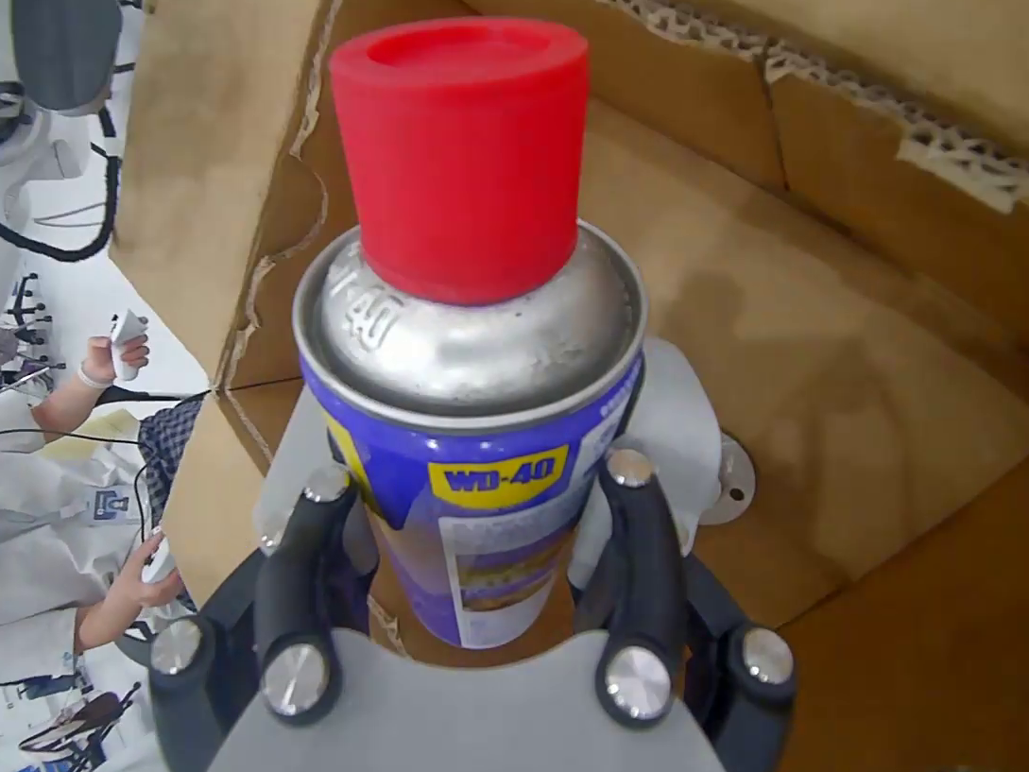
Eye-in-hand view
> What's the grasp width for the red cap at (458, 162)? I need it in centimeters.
3.3 centimeters
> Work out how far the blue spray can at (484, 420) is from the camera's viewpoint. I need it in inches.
2.6 inches
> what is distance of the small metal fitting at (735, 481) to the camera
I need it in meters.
0.227 meters
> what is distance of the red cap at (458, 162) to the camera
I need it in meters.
0.055 meters
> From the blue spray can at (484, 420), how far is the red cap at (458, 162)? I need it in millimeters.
35 millimeters
